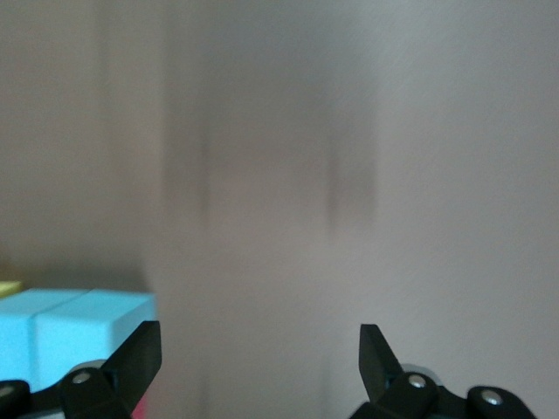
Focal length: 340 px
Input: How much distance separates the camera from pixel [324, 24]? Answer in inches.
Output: 9.5 in.
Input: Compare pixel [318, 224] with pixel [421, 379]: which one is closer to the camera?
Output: Pixel [421, 379].
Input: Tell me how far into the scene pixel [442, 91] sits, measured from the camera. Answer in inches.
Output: 9.2 in.
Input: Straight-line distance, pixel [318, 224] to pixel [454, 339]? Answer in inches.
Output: 5.1 in.
